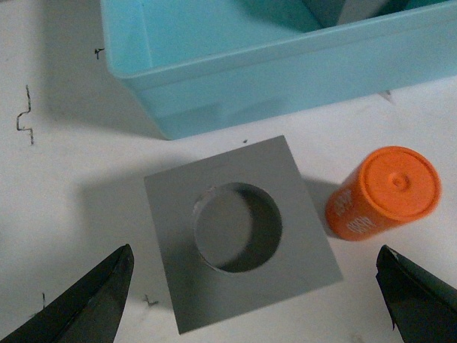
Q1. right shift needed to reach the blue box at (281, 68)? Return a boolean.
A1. True

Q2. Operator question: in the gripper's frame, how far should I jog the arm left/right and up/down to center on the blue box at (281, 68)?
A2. Right by 3.2 cm, up by 3.7 cm

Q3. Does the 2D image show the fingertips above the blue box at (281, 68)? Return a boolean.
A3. False

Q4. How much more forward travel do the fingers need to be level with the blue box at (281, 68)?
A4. 13.4 cm

